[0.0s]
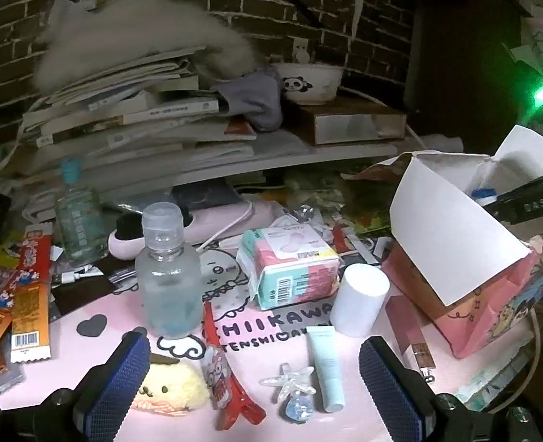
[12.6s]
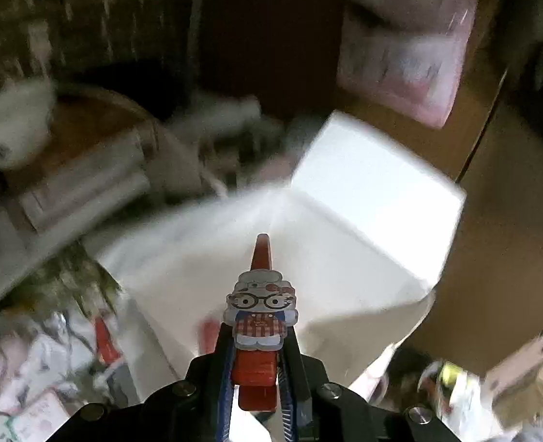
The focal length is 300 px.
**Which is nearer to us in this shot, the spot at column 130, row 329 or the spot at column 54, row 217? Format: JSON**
{"answer": "spot at column 130, row 329"}

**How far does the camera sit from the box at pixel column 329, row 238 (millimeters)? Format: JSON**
{"answer_mm": 234}

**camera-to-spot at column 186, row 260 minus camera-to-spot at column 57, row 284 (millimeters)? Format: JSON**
{"answer_mm": -72}

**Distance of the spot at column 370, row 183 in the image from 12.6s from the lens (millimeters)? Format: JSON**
{"answer_mm": 220}

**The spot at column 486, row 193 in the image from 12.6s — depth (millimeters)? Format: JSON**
{"answer_mm": 400}

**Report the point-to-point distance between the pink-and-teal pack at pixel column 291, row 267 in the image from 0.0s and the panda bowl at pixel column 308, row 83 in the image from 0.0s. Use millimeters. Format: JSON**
{"answer_mm": 281}

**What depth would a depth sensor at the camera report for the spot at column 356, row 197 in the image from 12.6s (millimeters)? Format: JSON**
{"answer_mm": 223}

